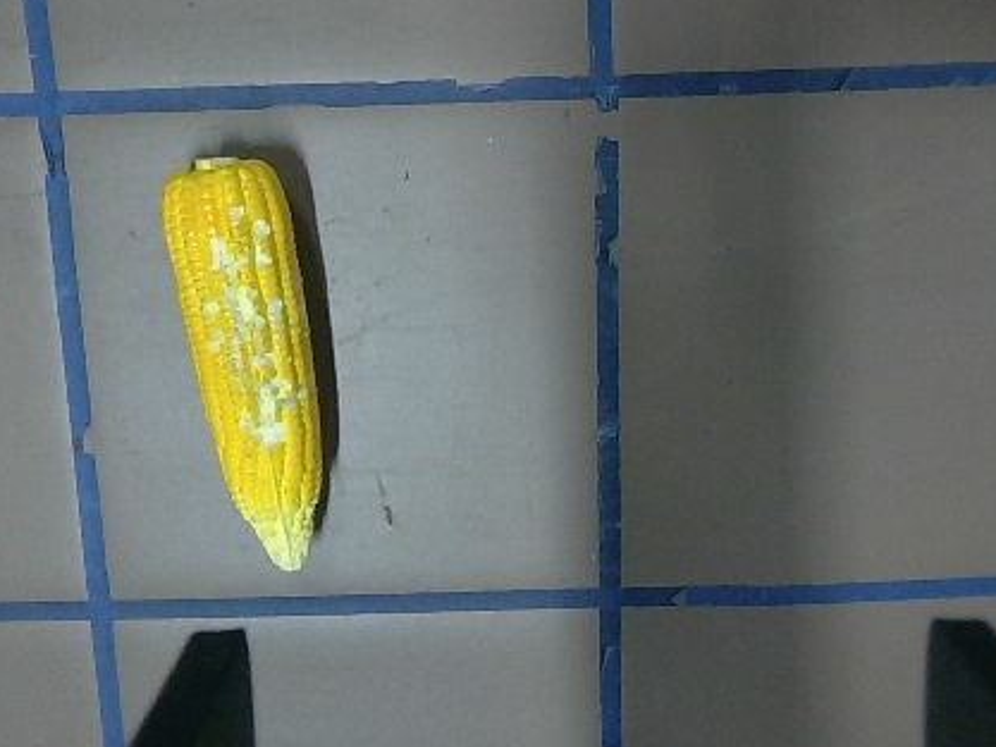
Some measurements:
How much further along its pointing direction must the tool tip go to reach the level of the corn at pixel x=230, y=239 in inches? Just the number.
11.6
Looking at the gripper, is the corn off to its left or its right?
left
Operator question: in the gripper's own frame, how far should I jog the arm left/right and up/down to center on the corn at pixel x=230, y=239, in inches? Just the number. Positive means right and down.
-4.7, -1.3
